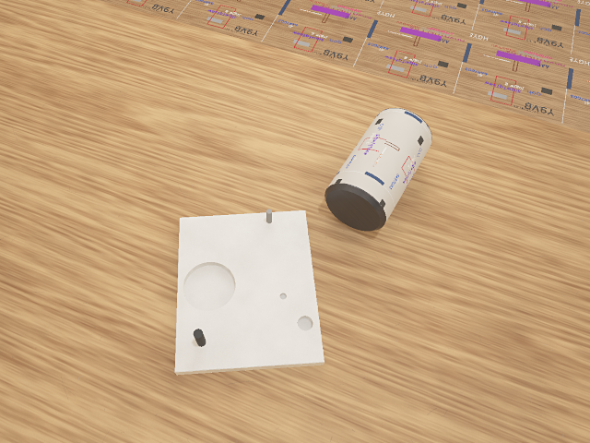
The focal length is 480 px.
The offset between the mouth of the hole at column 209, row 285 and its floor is 0.7 centimetres.
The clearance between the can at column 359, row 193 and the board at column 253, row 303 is 2.3 centimetres.
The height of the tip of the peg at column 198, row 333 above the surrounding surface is 2.5 centimetres.
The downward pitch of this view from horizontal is 59°.
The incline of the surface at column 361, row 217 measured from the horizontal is 90°.
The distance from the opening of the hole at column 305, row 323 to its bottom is 0.6 centimetres.
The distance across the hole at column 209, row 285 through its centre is 5.0 centimetres.
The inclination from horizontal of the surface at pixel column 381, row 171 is 14°.
